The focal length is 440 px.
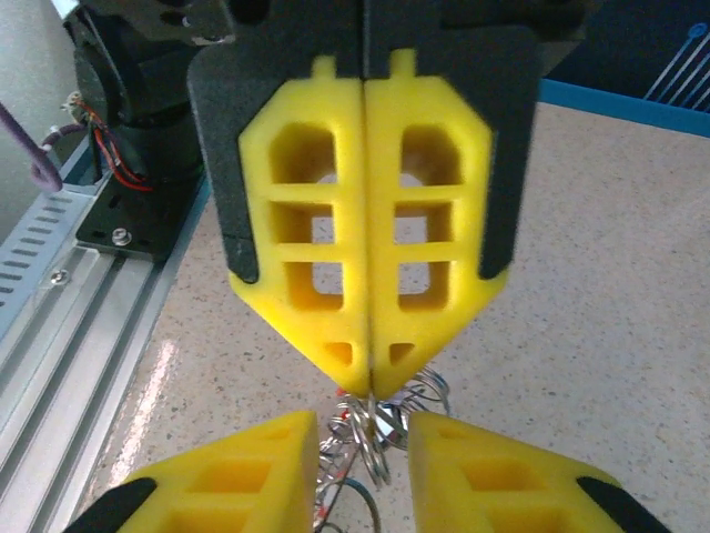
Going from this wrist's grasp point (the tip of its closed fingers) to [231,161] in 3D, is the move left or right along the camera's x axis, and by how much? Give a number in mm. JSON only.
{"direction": "left", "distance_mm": 21}

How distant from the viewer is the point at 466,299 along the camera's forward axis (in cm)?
7.9

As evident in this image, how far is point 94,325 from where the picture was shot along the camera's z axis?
301mm

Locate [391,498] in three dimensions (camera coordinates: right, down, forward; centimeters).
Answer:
(2.1, 14.1, 26.9)

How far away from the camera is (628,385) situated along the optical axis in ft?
1.11

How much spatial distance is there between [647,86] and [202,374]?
675mm

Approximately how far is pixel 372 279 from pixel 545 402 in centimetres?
29.5

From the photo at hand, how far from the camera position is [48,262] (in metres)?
0.32

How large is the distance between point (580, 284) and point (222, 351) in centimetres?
31.3

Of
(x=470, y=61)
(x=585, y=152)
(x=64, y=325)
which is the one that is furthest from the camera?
(x=585, y=152)

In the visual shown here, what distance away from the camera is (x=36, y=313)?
0.30 metres

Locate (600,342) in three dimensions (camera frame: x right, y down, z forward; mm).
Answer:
(203, 59, 358)

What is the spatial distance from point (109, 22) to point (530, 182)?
0.39 m

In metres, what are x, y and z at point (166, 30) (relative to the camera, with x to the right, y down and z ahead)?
(-0.041, -0.052, 0.094)

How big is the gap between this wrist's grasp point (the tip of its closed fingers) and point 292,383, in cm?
21.6

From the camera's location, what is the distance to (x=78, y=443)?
259 millimetres

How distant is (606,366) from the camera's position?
346 millimetres

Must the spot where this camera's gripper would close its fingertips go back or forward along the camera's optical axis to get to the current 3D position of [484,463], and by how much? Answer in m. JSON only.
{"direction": "back", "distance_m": 0.022}

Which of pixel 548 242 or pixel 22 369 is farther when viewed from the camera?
pixel 548 242

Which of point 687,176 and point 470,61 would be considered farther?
point 687,176

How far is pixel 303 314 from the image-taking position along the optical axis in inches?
3.17

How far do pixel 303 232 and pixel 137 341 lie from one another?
0.27 meters

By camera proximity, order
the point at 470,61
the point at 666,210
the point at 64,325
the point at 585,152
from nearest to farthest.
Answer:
the point at 470,61
the point at 64,325
the point at 666,210
the point at 585,152

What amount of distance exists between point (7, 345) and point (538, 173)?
0.49 metres

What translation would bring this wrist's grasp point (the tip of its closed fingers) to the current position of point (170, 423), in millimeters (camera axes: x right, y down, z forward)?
(-119, 62, 180)

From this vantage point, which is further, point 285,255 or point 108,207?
point 108,207

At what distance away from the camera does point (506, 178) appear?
0.227 feet
